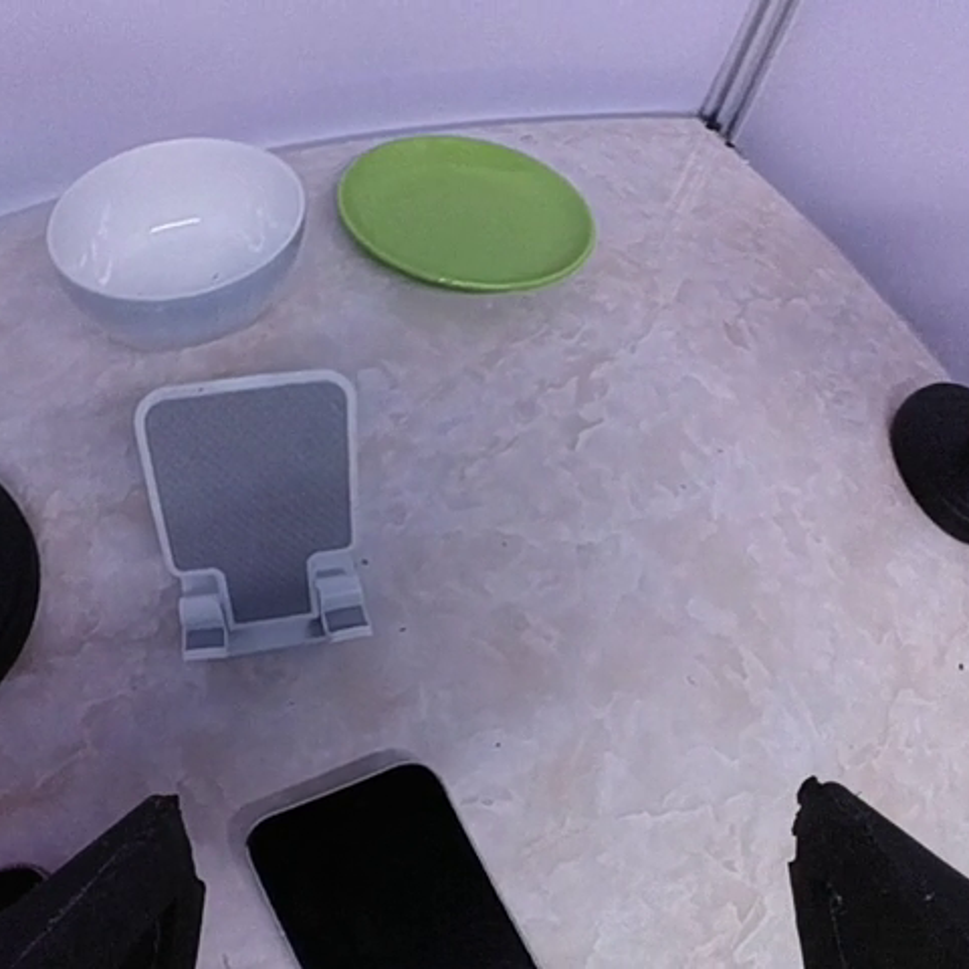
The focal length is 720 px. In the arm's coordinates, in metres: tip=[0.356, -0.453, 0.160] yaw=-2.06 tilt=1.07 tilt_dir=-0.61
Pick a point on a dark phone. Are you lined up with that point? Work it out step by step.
Dark phone: at (372, 875)
Spot straight below the gripper: (401, 881)
Offset right in the picture ≈ -0.009 m
Offset up in the picture ≈ 0.002 m
Picture right, in the arm's axes = (cos(yaw), sin(yaw)) = (cos(-2.06), sin(-2.06)) = (-0.470, -0.883)
Picture up, in the arm's axes = (-sin(yaw), cos(yaw)) = (0.883, -0.470)
Move = offset right × picture right + offset up × picture up = -0.009 × (-0.470, -0.883) + 0.002 × (0.883, -0.470) = (0.006, 0.007) m
New position = tip + move = (0.356, -0.453) + (0.006, 0.007) = (0.362, -0.446) m
Distance to move = √(0.006² + 0.007²) = 0.009 m
Lined up (within 0.02 m)? 0.009 < 0.02, so yes
